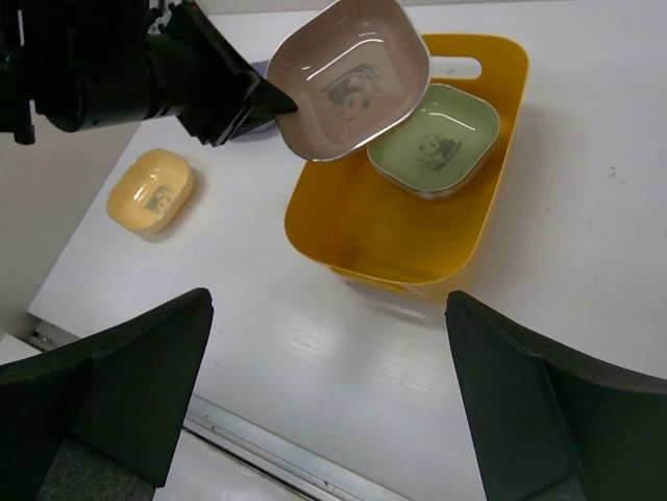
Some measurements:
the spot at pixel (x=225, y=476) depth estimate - 45.9cm.
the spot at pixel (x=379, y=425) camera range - 43.6cm.
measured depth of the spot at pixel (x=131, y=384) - 9.5cm.
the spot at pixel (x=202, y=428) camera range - 50.1cm.
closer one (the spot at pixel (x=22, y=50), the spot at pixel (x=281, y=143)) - The spot at pixel (x=22, y=50).
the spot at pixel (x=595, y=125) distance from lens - 50.1cm.
